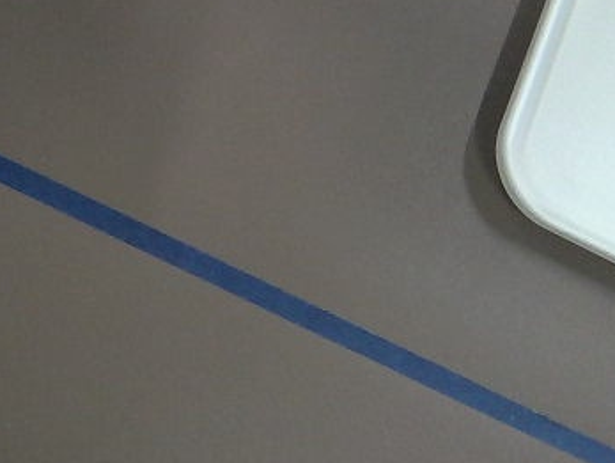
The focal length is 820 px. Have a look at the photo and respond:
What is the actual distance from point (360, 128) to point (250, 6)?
6.9cm

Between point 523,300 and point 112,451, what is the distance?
178mm

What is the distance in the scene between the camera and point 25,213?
1.009ft

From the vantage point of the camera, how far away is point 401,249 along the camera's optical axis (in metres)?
0.345

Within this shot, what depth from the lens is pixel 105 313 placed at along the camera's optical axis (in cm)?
30.9

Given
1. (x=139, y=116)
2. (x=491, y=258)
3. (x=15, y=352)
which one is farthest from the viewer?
(x=491, y=258)

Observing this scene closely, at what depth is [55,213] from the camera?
0.311 meters

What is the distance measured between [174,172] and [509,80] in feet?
0.504

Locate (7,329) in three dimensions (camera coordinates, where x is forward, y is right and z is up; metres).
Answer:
(0.299, -0.112, -0.037)

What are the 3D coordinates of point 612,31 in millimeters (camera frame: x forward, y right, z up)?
(388, 136, 90)

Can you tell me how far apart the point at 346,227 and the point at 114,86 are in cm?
11.0

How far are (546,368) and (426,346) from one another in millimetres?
52

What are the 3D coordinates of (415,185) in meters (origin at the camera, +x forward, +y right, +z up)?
(0.351, 0.045, 0.019)

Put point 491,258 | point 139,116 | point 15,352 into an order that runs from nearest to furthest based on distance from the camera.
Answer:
1. point 15,352
2. point 139,116
3. point 491,258

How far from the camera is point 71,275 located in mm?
308

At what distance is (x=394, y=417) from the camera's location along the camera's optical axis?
33.3 centimetres

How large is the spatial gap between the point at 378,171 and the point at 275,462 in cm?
12.4

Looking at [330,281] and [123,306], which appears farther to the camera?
[330,281]

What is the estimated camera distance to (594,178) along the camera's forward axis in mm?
371

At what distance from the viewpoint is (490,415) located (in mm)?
343

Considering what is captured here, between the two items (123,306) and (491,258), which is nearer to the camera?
(123,306)

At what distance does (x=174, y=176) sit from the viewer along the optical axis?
0.325 metres

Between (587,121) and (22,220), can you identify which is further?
(587,121)
